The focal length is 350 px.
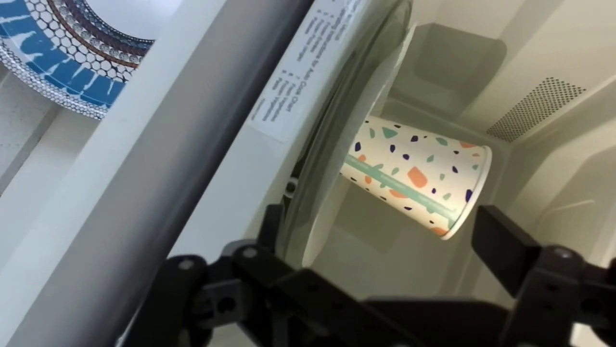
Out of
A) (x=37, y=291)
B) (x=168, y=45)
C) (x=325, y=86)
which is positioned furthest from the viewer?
(x=325, y=86)

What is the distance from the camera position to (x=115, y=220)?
6.01 inches

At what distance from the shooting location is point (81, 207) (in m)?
0.138

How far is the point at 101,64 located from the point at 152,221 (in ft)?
1.386

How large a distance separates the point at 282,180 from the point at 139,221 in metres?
0.077

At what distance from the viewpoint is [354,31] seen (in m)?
0.206

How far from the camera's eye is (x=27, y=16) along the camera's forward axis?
18.33 inches

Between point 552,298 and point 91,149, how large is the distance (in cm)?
16.3

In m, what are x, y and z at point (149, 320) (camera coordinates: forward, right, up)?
(0.084, -0.039, -0.035)

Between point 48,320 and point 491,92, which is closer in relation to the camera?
point 48,320

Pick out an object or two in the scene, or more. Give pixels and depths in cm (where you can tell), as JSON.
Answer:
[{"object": "glass turntable", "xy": [332, 159]}, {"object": "paper cup", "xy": [414, 178], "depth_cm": 28.4}]

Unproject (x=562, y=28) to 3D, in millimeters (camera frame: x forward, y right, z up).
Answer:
(282, 202, 117)

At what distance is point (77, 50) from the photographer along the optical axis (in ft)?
1.597

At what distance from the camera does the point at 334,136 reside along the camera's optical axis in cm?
23.8

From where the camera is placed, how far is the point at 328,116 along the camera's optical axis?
0.221 metres

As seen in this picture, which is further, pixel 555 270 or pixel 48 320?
pixel 48 320

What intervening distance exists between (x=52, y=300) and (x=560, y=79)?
0.406 m

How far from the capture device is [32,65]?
0.465 meters
